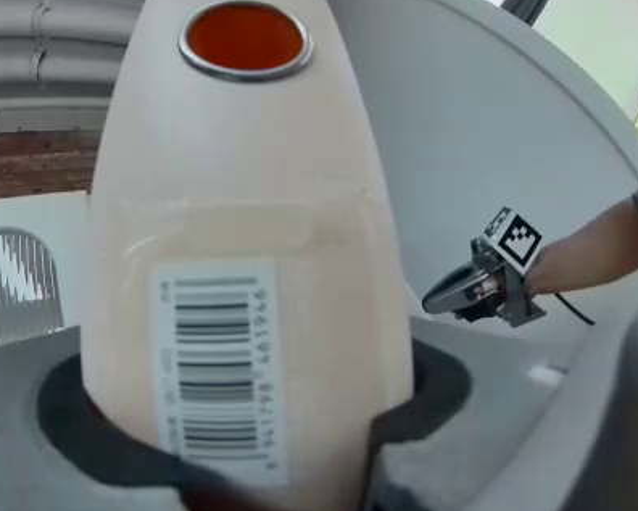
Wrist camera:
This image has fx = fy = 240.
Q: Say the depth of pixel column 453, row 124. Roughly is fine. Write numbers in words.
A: eight hundred nineteen millimetres
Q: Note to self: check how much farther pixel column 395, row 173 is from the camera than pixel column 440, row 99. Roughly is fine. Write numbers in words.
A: two hundred two millimetres
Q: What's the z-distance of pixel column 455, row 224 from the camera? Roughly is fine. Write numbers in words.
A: nine hundred forty millimetres
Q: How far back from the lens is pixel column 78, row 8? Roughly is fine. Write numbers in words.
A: three hundred thirty millimetres
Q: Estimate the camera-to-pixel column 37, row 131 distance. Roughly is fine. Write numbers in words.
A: four hundred fifty-two millimetres
